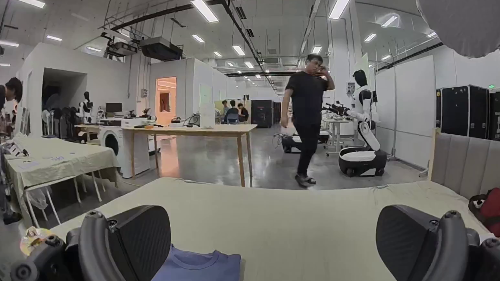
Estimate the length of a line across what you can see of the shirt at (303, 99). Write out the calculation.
Physical size ≈ 65.0 cm
Opposite edges: (299, 125), (309, 73)
Size in pixels = sqrt((309 - 299)^2 + (125 - 73)^2) = 53 px
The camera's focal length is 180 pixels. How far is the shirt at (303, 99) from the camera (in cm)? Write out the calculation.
Distance = focal length * physical size / size in pixels = 180 * 65.0 / 53 = 220.8 cm
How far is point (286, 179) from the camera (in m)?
2.478
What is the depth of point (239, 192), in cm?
104.8
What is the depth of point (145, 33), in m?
5.971
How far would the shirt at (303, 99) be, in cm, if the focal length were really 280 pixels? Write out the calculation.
Distance = focal length * physical size / size in pixels = 280 * 65.0 / 53 = 343.4 cm
